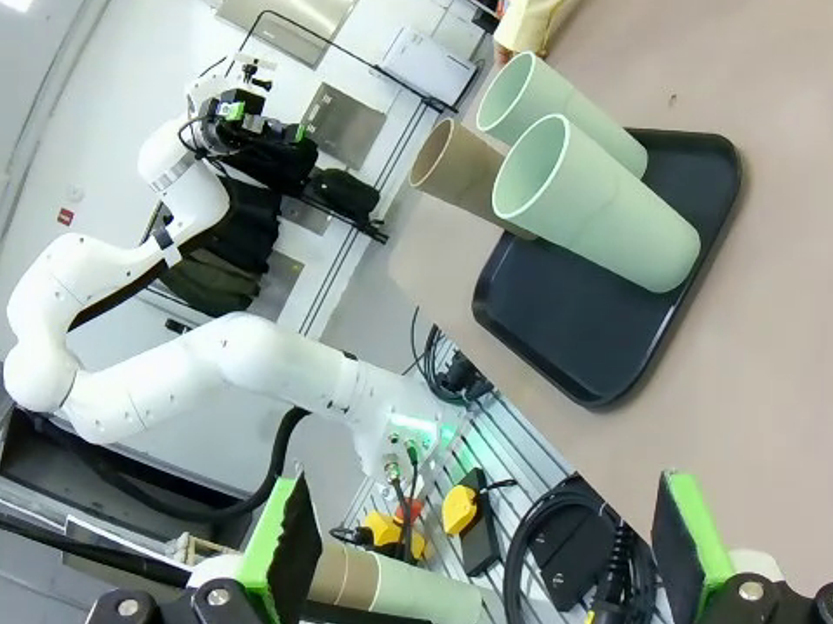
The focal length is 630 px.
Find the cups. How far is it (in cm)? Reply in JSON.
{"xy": [599, 207], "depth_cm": 43.6}
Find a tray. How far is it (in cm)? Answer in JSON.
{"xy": [606, 310], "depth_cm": 57.2}
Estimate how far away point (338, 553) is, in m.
0.69
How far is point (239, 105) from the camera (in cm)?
83.4
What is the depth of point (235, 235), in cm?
375.8
